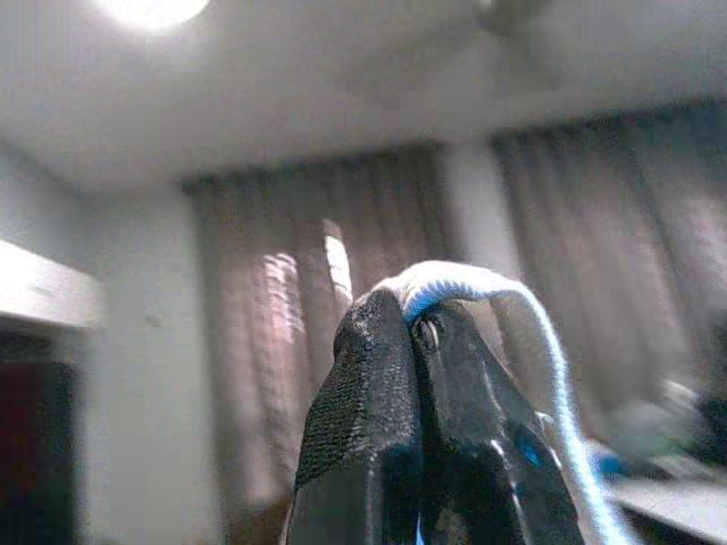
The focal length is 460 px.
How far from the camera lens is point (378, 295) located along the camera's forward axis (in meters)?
0.084

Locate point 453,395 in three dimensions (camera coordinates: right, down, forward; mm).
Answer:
(12, 17, 65)

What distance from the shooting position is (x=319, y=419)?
0.063 metres

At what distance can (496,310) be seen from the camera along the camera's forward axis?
9.7 cm

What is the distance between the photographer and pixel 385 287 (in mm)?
88

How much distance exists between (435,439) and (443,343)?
0.017 m

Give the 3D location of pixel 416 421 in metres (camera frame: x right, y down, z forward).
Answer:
(0.007, 0.020, 0.062)

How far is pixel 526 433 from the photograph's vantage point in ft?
0.199

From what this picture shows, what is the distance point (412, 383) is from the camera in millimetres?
67

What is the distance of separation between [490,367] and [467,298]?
23 mm

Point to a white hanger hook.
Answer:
(477,285)

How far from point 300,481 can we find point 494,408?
2.7 centimetres

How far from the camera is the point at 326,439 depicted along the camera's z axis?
6.0 cm

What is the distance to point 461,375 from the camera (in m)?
0.068
